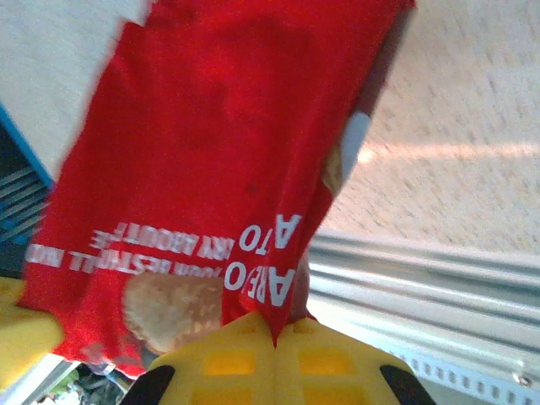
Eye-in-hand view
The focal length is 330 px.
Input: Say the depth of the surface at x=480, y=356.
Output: 10.6 in.
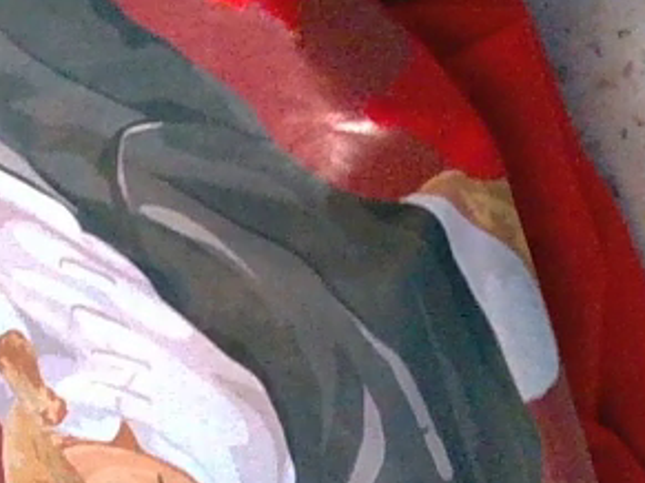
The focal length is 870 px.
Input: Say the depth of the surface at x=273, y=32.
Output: 4.4 in.
